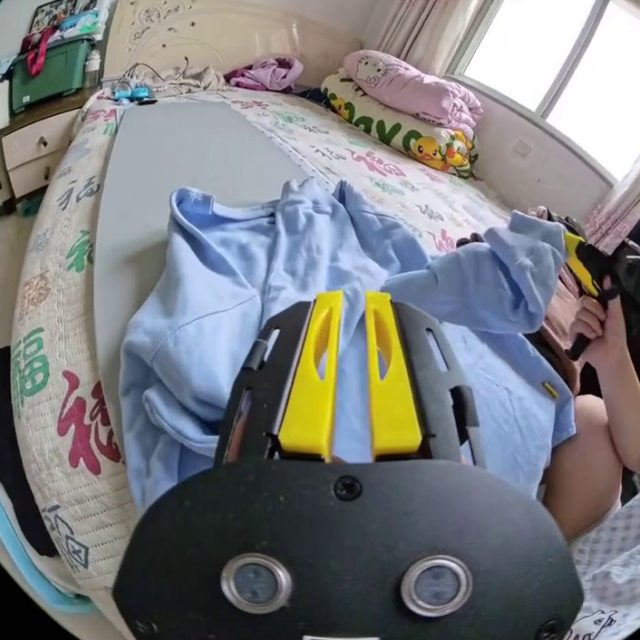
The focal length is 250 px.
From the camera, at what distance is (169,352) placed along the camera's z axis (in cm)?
18.6

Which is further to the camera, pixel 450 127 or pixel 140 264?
pixel 450 127

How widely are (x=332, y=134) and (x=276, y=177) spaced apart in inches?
23.36

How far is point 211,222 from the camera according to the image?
326 mm

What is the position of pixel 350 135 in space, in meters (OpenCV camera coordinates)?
(0.115, -0.815, 0.934)

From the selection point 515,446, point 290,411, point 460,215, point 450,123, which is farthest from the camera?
point 450,123

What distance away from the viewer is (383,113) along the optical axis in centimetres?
100.3

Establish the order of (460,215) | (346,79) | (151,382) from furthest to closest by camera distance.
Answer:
(346,79) > (460,215) > (151,382)

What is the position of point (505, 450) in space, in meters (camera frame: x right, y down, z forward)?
(0.228, 0.177, 0.249)

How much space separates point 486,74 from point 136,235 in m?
2.307

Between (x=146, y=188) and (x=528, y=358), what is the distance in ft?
2.519

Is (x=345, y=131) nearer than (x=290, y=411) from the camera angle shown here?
No

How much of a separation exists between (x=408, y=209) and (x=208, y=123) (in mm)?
700

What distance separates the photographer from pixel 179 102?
744 millimetres

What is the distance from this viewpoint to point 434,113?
842mm

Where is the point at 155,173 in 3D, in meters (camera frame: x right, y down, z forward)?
(-0.347, -0.280, 0.405)

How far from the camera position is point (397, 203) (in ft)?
1.962

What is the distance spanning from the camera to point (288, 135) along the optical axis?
72.5cm

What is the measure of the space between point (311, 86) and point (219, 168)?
1.566m

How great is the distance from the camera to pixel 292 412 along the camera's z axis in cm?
7.3

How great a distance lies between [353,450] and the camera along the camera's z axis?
8.84 inches

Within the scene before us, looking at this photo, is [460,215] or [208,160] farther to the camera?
[460,215]

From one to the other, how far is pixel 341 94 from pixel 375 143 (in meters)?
0.548
